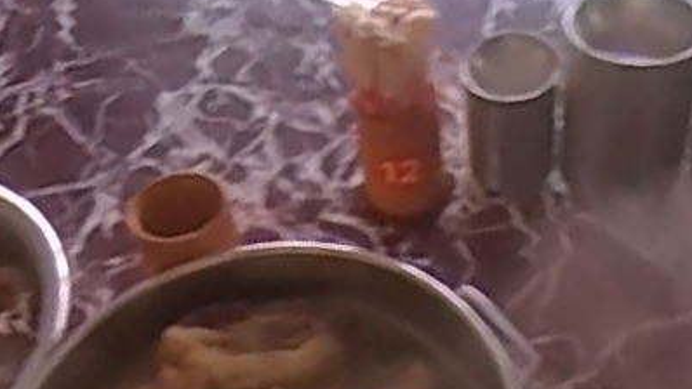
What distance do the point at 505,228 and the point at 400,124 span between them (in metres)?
0.141

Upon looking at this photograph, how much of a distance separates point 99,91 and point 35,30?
17.2 centimetres

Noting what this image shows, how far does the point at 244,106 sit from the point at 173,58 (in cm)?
15.6

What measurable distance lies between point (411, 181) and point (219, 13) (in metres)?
0.418

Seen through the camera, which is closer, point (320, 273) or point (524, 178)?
point (320, 273)

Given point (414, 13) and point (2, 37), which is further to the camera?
point (2, 37)

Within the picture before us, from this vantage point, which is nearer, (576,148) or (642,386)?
(642,386)

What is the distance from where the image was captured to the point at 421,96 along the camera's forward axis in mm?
881

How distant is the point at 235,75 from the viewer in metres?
1.131

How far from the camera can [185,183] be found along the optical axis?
2.624ft

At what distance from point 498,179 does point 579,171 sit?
0.258 feet

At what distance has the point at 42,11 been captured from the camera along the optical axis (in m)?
1.272

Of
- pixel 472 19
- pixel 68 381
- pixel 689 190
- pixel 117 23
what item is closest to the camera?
pixel 68 381

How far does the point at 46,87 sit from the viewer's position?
3.773ft

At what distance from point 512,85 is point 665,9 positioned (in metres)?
0.148

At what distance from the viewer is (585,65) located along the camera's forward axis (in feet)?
2.828

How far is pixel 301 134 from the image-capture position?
102.8 centimetres

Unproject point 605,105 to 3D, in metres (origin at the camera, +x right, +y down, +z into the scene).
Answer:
(0.230, -0.079, 0.871)

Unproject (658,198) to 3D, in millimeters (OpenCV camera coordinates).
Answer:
(291, 4, 913)

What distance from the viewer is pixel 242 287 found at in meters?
0.752

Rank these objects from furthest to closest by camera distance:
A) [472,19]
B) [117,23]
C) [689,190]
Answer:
[117,23] → [472,19] → [689,190]

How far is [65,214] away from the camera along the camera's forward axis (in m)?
1.009

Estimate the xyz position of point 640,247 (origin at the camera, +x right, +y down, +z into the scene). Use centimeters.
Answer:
(27.9, 5.0, 92.6)
